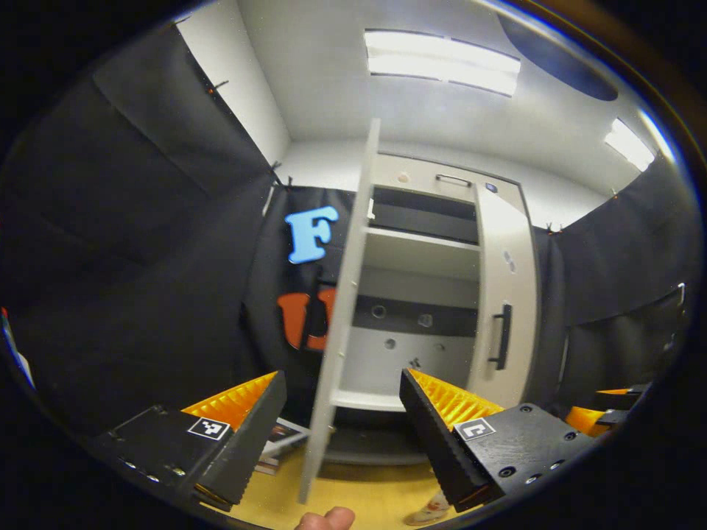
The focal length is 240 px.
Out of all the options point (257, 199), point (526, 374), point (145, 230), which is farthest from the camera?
point (257, 199)

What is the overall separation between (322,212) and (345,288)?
3.176ft

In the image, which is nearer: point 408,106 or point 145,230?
point 145,230

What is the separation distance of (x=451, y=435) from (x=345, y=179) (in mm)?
1932

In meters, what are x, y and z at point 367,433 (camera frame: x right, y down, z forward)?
(0.052, 0.606, 0.563)

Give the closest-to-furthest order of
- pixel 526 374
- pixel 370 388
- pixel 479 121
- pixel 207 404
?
pixel 207 404 < pixel 526 374 < pixel 370 388 < pixel 479 121

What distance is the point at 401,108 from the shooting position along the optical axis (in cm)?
155.0

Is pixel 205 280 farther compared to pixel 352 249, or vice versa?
pixel 205 280

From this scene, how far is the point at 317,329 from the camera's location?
956 mm

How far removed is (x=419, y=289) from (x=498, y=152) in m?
2.071

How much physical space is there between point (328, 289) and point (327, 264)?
0.134 m

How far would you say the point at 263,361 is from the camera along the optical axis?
2.902 ft

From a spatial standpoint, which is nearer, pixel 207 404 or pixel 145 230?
pixel 207 404

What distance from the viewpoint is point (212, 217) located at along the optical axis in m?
0.733

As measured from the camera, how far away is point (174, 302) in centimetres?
55.7

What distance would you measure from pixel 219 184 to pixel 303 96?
148.0 cm

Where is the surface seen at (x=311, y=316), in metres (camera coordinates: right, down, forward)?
(-0.179, 0.247, 0.968)

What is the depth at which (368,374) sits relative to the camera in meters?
0.664

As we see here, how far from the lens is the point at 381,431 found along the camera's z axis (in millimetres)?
584

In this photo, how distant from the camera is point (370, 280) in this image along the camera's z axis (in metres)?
0.765

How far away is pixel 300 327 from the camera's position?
37.74 inches

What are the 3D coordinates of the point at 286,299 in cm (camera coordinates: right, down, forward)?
(-29.4, 17.0, 98.8)

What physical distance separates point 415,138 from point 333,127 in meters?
0.766
